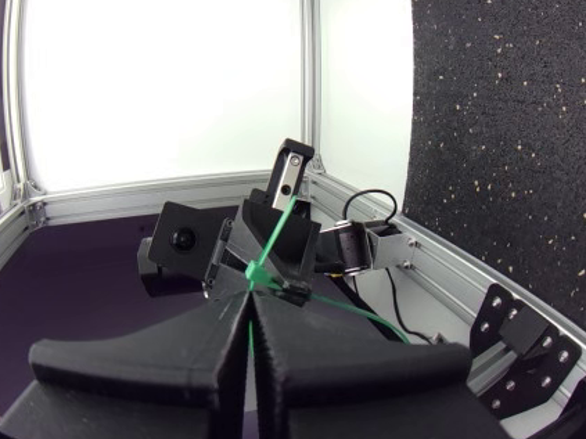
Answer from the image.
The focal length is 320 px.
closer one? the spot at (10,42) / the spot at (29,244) The spot at (10,42).
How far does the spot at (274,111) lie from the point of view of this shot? 77cm.
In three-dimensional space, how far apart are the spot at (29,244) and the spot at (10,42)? approx 273cm
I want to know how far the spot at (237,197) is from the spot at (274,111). I get 24cm.
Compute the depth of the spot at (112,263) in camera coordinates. 236cm from the camera.
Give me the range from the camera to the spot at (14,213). It's about 49cm away.
